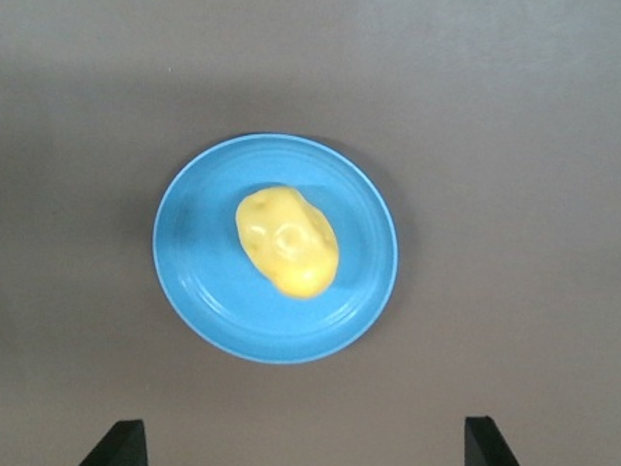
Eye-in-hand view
Pixel (420, 405) or pixel (45, 84), which one's closer?
pixel (45, 84)
Locate a potato with one point.
(286, 242)
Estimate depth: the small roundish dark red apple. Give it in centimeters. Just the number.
Can't see any small roundish dark red apple
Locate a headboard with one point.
Not in this picture
